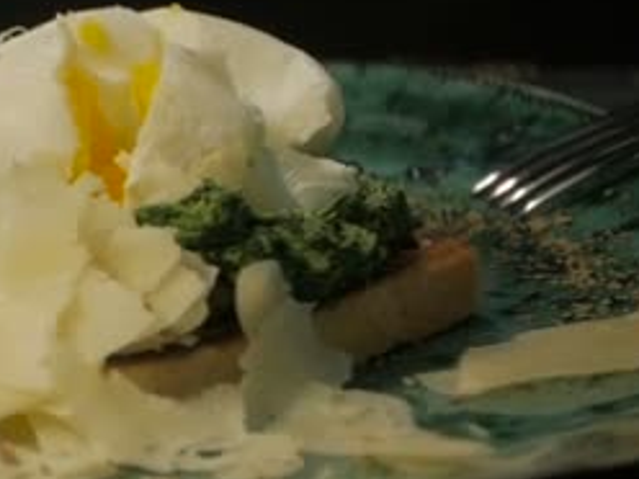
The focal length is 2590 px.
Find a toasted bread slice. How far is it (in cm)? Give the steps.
Location: (341, 323)
Endpoints: (137, 385), (480, 276)
Apparent span = sqrt((480 - 137)^2 + (385 - 276)^2) = 360 px
True span: about 5.9 cm
Depth = focal length * true span / apparent span = 2590 * 5.9 / 360 = 42.4 cm
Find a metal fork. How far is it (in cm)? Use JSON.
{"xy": [614, 150], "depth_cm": 48.2}
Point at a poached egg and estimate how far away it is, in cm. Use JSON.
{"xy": [132, 109], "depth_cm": 42.0}
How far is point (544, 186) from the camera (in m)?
0.487
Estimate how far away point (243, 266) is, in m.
0.400
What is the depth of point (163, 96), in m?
0.408
